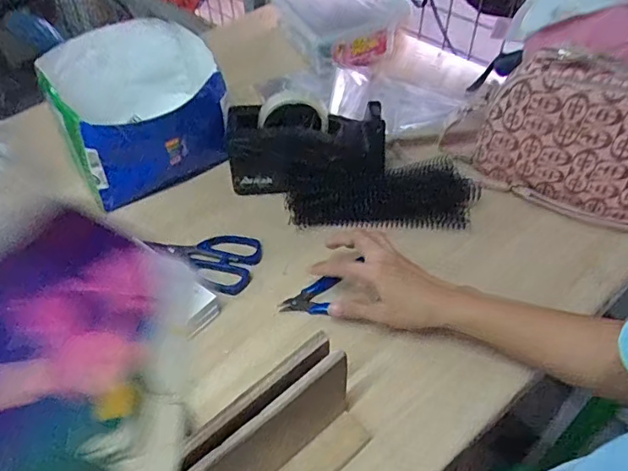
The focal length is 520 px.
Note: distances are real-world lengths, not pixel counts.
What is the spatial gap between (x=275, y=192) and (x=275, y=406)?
38.2cm

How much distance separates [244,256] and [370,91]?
0.411 metres

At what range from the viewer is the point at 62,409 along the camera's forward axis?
0.662 feet

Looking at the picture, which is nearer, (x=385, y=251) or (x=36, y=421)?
(x=36, y=421)

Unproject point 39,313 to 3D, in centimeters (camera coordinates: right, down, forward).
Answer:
(-11.2, 3.2, 20.1)

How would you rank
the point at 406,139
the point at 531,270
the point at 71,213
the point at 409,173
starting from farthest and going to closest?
1. the point at 406,139
2. the point at 409,173
3. the point at 531,270
4. the point at 71,213

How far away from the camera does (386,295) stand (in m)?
0.522

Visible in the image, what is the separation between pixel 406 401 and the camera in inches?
19.99

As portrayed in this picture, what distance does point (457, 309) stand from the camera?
0.509m

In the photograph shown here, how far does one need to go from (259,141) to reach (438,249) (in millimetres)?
263

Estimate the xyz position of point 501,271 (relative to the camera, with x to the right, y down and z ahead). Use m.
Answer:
(0.224, 0.045, 0.643)

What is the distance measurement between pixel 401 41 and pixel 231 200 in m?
0.586

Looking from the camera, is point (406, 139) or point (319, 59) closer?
point (406, 139)

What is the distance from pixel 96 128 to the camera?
0.606 m

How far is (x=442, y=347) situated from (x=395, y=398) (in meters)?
0.075

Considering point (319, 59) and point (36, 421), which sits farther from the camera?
point (319, 59)

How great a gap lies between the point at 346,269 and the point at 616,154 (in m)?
0.352

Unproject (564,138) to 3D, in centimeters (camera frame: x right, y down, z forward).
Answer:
(29.5, -11.3, 65.6)

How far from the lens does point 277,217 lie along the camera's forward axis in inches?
26.99

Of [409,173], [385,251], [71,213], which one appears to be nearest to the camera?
[71,213]

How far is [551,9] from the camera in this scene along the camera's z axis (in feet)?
2.671

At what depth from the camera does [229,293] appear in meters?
0.586

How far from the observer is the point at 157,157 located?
67.4 centimetres
